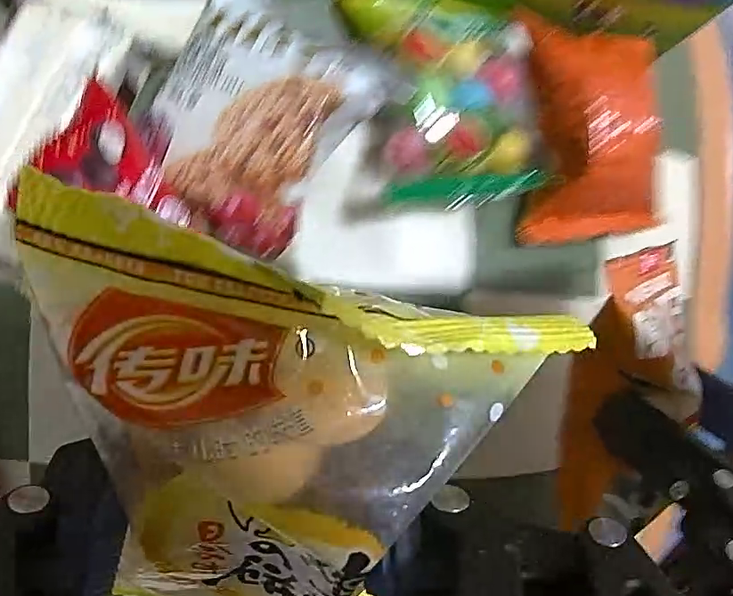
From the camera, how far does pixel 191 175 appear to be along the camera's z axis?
0.151m

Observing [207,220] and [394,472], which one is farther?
[207,220]

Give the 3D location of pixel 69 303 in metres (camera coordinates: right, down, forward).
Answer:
(-0.039, 0.001, 0.064)

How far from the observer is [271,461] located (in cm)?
7.0

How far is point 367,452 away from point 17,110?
13.5 centimetres

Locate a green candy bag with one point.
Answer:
(453,111)

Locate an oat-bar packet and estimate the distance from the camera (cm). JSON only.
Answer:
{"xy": [257, 129], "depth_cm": 15.8}

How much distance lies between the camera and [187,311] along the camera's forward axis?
0.214ft

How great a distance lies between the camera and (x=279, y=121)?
16.0cm

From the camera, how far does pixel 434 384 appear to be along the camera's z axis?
7.2 cm

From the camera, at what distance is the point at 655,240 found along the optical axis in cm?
22.5

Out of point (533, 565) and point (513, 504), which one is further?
point (513, 504)

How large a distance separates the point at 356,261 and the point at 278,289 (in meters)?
0.107

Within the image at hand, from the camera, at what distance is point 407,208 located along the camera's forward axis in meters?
0.181

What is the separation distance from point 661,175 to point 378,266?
0.154m

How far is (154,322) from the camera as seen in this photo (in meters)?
0.065

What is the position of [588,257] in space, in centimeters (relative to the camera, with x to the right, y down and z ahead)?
(9.3, -1.4, 21.4)

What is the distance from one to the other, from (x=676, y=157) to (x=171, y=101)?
0.753ft

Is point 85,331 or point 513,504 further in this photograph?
point 513,504
